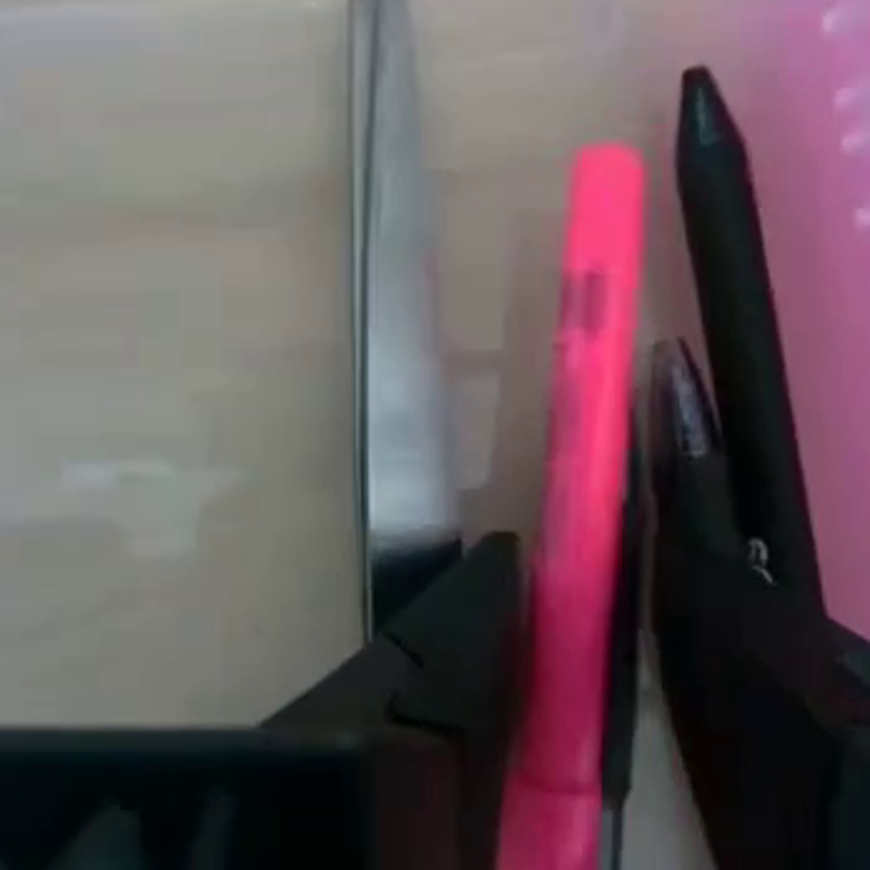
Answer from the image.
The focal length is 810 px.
how far is the black pen located at (733, 344) off the gripper centerline, left or right (centimeters)? -> right by 1.8
Figure out the distance from the fingertips to the pink pen located at (582, 397). Answer in centimeters. -> 2.8
